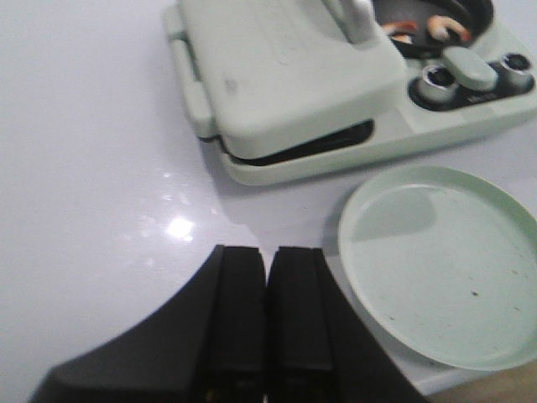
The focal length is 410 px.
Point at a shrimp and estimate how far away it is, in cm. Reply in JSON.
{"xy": [439, 24], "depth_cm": 46.2}
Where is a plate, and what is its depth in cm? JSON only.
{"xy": [439, 245], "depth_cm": 37.4}
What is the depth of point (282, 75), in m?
0.347
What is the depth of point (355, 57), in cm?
34.2
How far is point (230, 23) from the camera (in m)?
0.394
